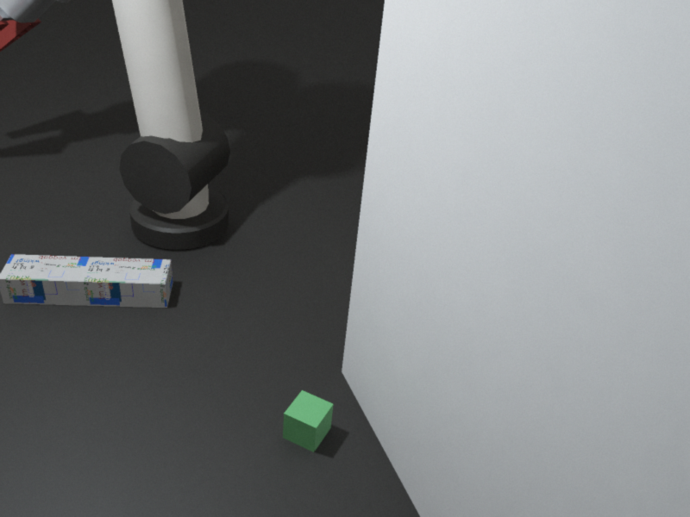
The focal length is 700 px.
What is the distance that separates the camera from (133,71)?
0.83m

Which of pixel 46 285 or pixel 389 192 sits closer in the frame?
pixel 389 192

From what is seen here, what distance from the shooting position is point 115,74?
4.624 feet

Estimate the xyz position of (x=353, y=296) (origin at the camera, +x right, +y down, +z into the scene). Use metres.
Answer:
(0.008, 0.039, 0.709)

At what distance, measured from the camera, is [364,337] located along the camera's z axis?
2.287ft

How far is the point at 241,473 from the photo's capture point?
0.66 metres

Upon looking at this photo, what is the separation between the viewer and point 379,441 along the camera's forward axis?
2.306 ft

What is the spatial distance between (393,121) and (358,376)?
0.29 meters

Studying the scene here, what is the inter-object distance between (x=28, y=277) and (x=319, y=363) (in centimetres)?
35.3

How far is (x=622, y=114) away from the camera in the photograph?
334 mm

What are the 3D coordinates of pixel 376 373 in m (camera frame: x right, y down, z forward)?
(0.031, 0.113, 0.682)

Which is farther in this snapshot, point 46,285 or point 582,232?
point 46,285

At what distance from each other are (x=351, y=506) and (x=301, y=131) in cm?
78.5

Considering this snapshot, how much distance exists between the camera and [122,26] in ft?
2.64

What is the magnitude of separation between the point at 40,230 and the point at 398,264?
58.2 cm

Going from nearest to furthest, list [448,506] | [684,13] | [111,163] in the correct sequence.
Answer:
1. [684,13]
2. [448,506]
3. [111,163]

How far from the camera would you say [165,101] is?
0.84 meters
